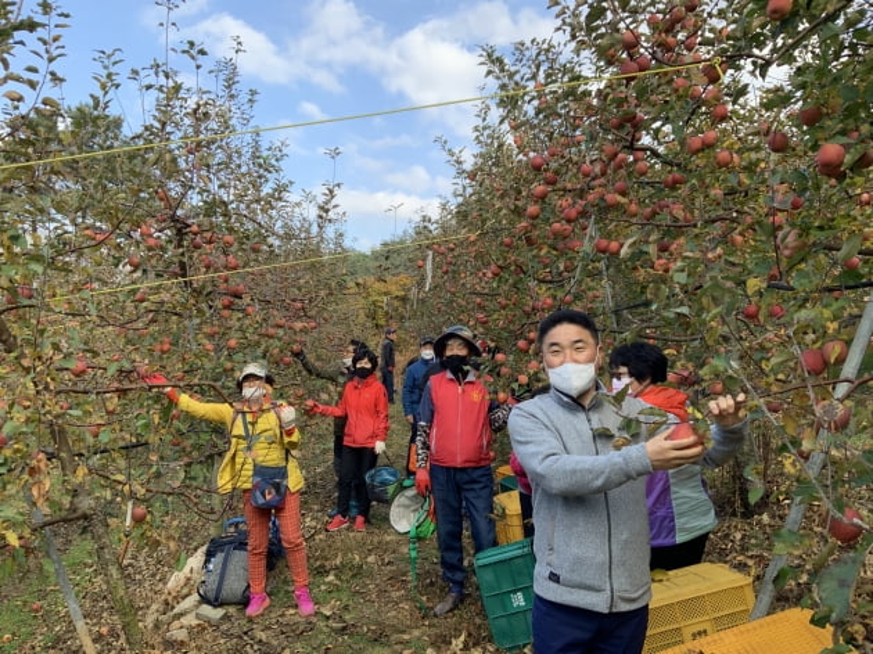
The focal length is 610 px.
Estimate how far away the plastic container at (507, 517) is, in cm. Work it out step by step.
Opposite edges: (505, 491), (511, 543)
Actual span ≈ 35.7 cm
Span in pixels = √((511 - 505)² + (543 - 491)²) = 52 px
Depth = focal length · actual span / span in pixels = 610 · 35.7 / 52 = 418.8 cm
